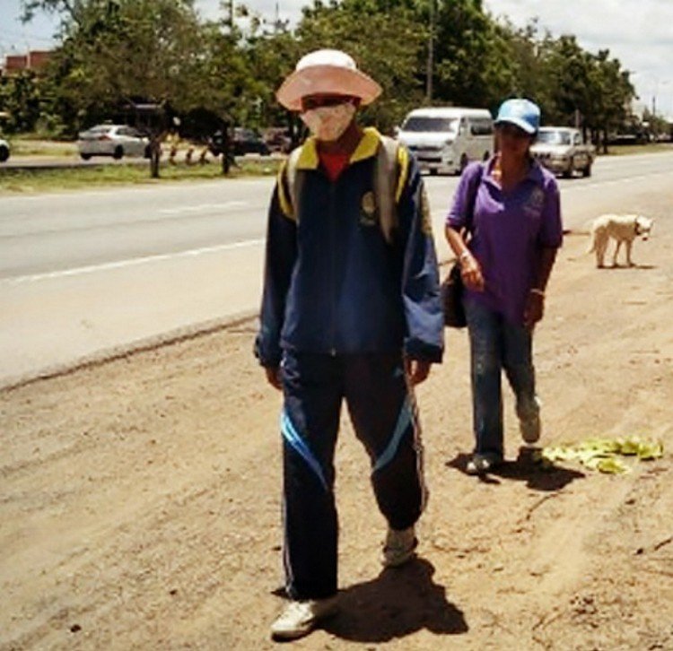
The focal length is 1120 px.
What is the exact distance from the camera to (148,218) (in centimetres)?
1902

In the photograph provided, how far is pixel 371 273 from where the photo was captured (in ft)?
12.1

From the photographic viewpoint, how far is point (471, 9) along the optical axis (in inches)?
2653

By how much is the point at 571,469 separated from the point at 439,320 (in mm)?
2062

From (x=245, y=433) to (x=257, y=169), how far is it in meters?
34.3

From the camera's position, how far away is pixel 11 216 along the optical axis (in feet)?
60.5

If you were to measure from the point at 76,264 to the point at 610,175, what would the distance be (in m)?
30.0

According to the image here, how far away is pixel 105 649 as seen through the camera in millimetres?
3639

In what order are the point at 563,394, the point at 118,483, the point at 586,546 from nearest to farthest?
the point at 586,546 < the point at 118,483 < the point at 563,394

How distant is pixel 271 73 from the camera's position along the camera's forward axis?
38.7 metres

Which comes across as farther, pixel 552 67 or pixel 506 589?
pixel 552 67

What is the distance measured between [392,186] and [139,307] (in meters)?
6.94

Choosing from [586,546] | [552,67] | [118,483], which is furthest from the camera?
[552,67]

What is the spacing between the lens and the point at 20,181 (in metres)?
27.7

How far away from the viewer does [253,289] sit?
11602 mm

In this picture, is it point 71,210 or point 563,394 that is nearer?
point 563,394

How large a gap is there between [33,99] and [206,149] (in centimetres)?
2632

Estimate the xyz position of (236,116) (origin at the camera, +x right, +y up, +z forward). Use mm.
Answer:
(-3221, 6745, 36125)

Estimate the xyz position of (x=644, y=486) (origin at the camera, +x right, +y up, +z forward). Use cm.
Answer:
(142, -74, 515)

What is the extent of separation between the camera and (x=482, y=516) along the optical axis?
4.76 m

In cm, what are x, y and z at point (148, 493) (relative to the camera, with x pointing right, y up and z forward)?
(-85, -76, 510)

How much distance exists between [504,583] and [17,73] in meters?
70.3

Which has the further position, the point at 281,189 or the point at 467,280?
the point at 467,280
